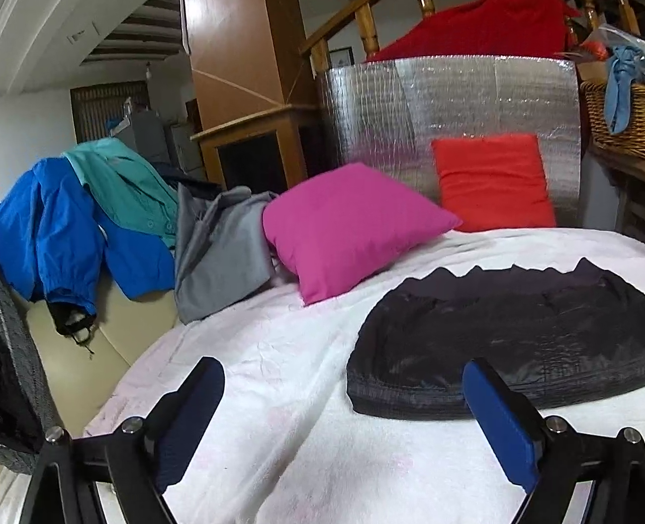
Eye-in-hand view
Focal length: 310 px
Estimate depth: the silver foil panel at (x=447, y=115). (Unit: m)
If something is missing from the image, reply 'missing'.
Answer:
0.994 meters
Let me know the depth of the pink cushion. (Unit: m)
If something is missing from the image, reply 'missing'.
Answer:
0.667 meters
Give a pixel on a black quilted garment, and its distance along the optical axis in m. If something is missing from the image, reply 'missing'.
Answer:
(x=518, y=337), 0.322 meters
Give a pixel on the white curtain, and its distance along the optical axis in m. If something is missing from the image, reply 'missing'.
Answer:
missing
Looking at this photo, what's the depth of the white blanket at (x=291, y=372)? (Unit: m)
If something is missing from the image, reply 'missing'.
Answer:
0.466 meters
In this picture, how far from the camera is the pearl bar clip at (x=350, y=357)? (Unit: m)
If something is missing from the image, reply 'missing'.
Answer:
missing
